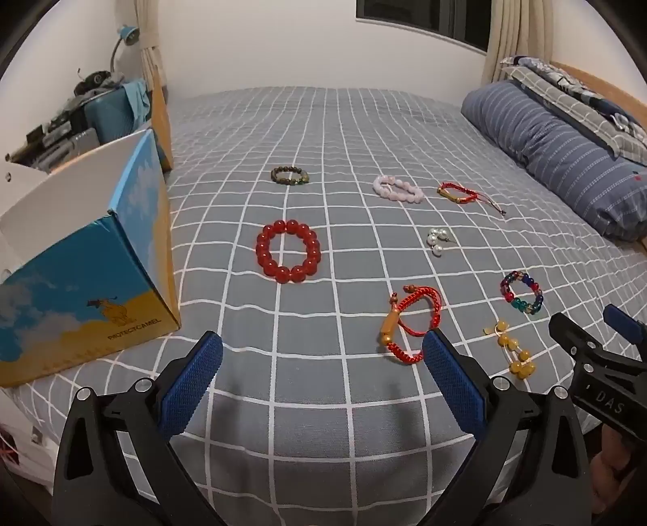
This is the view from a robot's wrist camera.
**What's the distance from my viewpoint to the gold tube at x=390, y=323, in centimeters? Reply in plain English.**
The camera is separated from the gold tube at x=390, y=323 by 17.4 centimeters.

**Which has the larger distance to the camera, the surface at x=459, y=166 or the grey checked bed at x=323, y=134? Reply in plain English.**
Seen from the camera, of the surface at x=459, y=166 and the grey checked bed at x=323, y=134 the further one is the grey checked bed at x=323, y=134.

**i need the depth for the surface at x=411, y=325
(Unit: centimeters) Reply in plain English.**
The surface at x=411, y=325 has a depth from the camera of 18.5 centimeters.

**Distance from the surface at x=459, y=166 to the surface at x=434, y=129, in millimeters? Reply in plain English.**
The surface at x=434, y=129 and the surface at x=459, y=166 sit about 377 millimeters from each other.

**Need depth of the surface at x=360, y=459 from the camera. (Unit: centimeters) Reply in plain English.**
Relative to the camera, the surface at x=360, y=459 sits at a depth of 11.4 centimeters.

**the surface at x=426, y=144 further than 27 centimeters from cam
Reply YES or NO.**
YES

